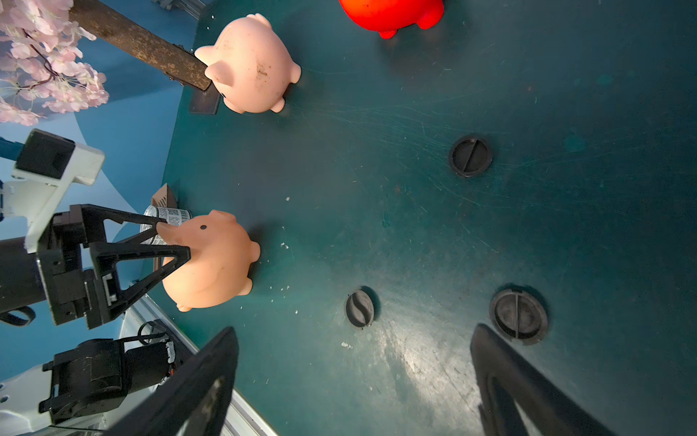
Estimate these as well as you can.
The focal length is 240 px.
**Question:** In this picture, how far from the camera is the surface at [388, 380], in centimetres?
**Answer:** 23.0 centimetres.

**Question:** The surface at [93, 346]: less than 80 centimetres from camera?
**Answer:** Yes.

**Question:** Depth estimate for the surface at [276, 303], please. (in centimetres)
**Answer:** 33.0 centimetres.

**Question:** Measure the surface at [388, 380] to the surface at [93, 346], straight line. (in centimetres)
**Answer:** 44.6 centimetres.

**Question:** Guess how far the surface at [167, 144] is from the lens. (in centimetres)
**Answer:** 66.9 centimetres.

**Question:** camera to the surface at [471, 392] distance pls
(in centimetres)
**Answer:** 19.3 centimetres.

